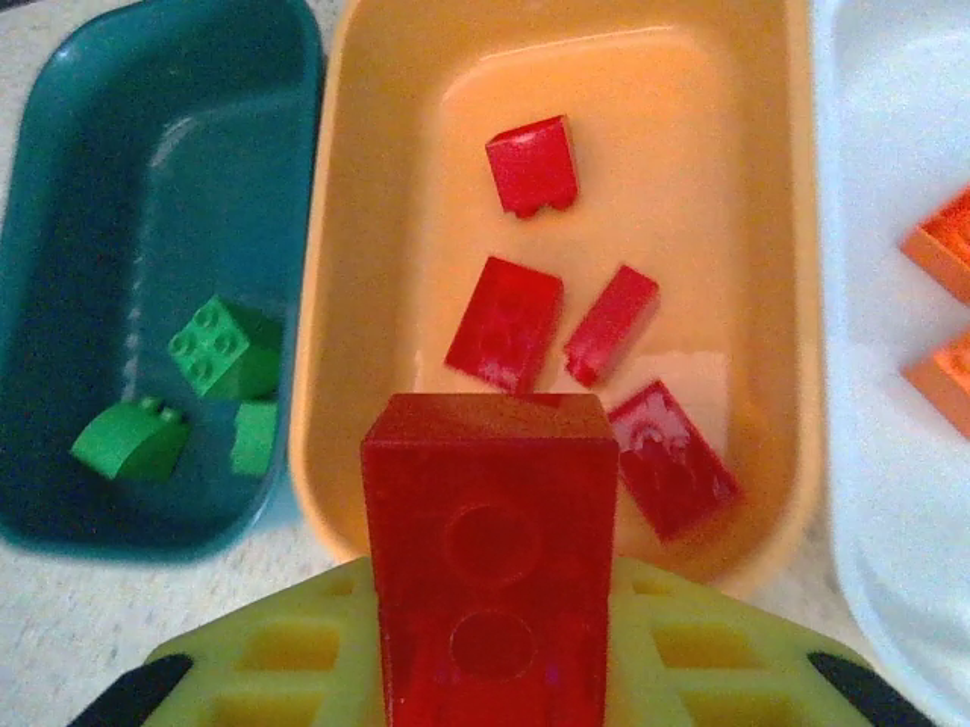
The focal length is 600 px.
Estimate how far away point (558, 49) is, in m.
0.260
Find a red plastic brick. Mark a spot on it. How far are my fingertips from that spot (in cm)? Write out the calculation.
Where the fingertips would meet: pixel (496, 589), depth ≈ 9.3 cm
Red plastic brick: pixel (488, 561), depth ≈ 6.5 cm
Ahead = object depth - fingertip depth = 6.5 - 9.3 = -2.8 cm
Right of the fingertips ≈ -0.1 cm
Down from the fingertips ≈ -1.4 cm
Distance = √(ahead² + right² + down²) = √((-2.8)² + (-0.1)² + (-1.4)²) = 3.1 cm
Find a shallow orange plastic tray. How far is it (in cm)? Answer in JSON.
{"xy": [341, 303], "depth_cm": 22.3}
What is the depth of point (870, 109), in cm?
21.9
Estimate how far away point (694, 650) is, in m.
0.069
